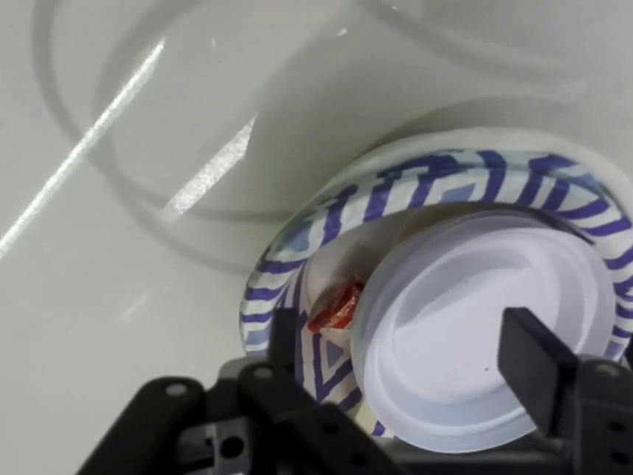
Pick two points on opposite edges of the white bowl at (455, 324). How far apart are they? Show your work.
Physical size ≈ 9.6 cm
Opposite edges: (355, 366), (613, 298)
Size in pixels = √((613 − 355)² + (366 − 298)²) = 267 px
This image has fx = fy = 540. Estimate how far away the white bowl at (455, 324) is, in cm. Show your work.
Depth = focal length × physical size ÷ size in pixels = 540 × 9.6 ÷ 267 = 19.4 cm
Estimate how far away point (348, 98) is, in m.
0.206
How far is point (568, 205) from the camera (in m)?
0.163
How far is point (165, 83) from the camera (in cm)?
19.8
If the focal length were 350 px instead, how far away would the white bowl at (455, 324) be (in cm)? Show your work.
Depth = focal length × physical size ÷ size in pixels = 350 × 9.6 ÷ 267 = 12.6 cm
